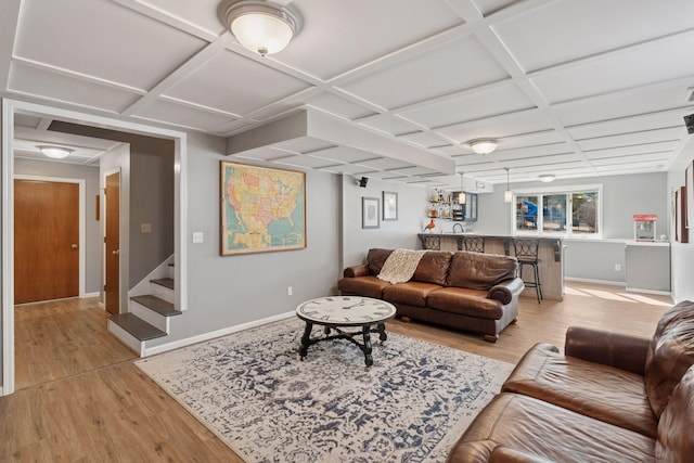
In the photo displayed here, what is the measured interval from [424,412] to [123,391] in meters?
2.38

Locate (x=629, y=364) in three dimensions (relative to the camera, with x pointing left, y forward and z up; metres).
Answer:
(-1.74, 2.03, -0.82)

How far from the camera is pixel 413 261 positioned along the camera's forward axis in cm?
518

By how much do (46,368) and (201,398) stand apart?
1.78 m

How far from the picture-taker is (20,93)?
101 inches

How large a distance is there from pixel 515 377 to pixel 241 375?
2192 millimetres

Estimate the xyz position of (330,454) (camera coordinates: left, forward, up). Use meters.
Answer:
(0.10, 1.92, -1.30)

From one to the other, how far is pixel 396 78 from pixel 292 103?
0.95 metres

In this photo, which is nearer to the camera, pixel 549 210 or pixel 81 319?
pixel 81 319

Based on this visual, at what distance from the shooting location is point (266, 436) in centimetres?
210

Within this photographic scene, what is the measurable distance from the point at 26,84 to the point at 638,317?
7.21m

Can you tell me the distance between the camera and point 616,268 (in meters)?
7.00

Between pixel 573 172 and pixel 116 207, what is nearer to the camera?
pixel 116 207

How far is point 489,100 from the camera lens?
8.89ft

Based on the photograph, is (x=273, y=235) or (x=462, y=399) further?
(x=273, y=235)

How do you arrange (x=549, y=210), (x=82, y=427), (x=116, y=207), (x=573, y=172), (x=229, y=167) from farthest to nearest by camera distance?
(x=549, y=210)
(x=573, y=172)
(x=116, y=207)
(x=229, y=167)
(x=82, y=427)

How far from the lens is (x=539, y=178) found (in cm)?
719

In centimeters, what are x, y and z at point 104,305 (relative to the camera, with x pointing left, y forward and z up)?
(382, 519, -116)

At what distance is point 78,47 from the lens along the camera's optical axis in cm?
192

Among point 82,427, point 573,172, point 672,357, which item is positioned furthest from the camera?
point 573,172

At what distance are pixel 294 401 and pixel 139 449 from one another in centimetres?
99

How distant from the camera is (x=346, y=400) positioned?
249 centimetres

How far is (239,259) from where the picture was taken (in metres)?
4.16
